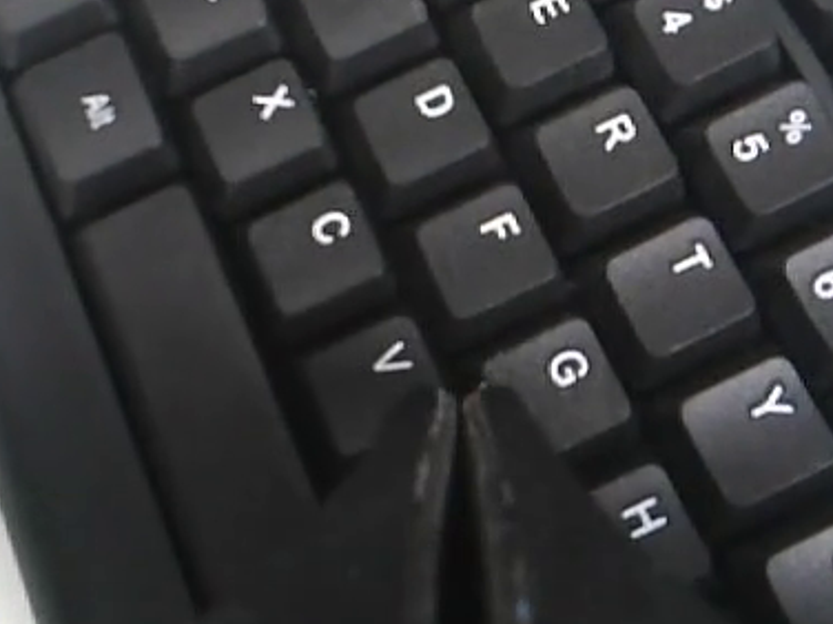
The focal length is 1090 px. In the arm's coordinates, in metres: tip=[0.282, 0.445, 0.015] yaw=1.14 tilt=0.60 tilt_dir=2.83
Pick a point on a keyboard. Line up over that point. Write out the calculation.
Keyboard: at (340, 74)
Spot straight below the gripper: (460, 524)
Offset right in the image ≈ -0.017 m
Offset up in the image ≈ 0.057 m
Image right, in the arm's axes = (cos(yaw), sin(yaw)) = (cos(1.14), sin(1.14)) = (0.418, 0.909)
Image up, in the arm's axes = (-sin(yaw), cos(yaw)) = (-0.909, 0.418)
Move = offset right × image right + offset up × image up = -0.017 × (0.418, 0.909) + 0.057 × (-0.909, 0.418) = (-0.059, 0.008) m
Goal = tip + move = (0.282, 0.445) + (-0.059, 0.008) = (0.223, 0.453) m
Distance to move = √((-0.059)² + 0.008²) = 0.060 m
Already lined up (within 0.02 m)? 0.060 ≥ 0.02, so no
